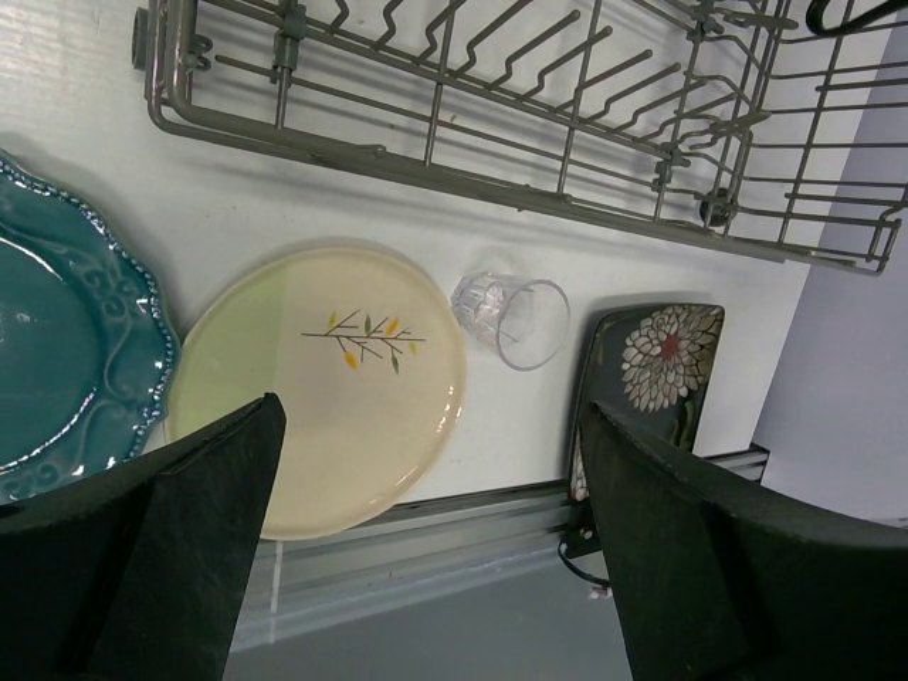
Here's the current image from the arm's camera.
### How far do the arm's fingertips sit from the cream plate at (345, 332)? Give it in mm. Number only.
234

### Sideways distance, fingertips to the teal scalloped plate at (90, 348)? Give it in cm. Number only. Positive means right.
-18.8

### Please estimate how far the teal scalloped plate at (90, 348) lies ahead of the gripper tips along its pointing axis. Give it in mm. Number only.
101

